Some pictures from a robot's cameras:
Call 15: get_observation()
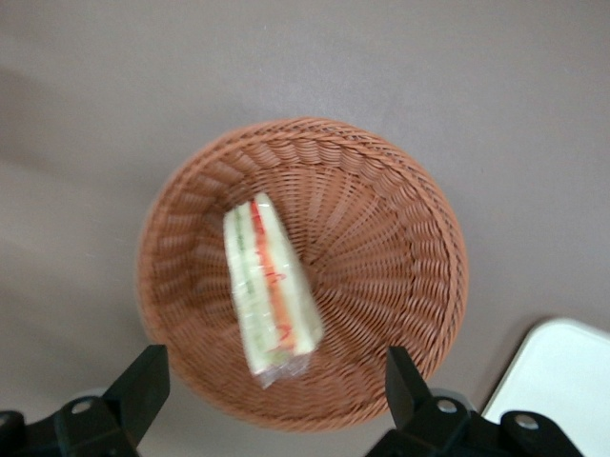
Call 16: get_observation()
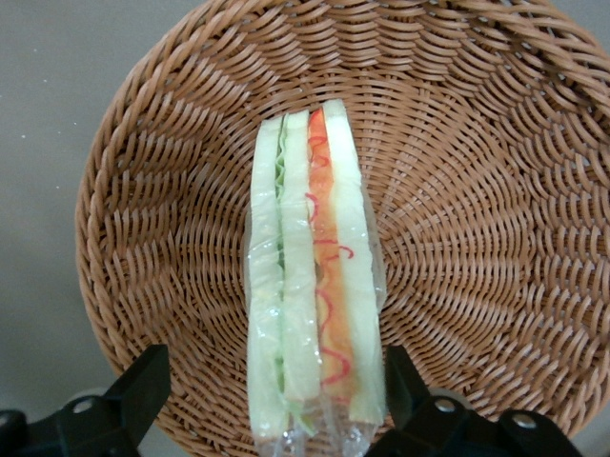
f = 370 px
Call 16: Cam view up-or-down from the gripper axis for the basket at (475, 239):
up
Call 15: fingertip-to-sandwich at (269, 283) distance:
12cm
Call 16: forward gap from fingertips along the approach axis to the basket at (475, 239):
6cm
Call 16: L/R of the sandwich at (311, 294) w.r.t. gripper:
right
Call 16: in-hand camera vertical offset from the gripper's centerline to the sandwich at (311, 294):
up: 3cm
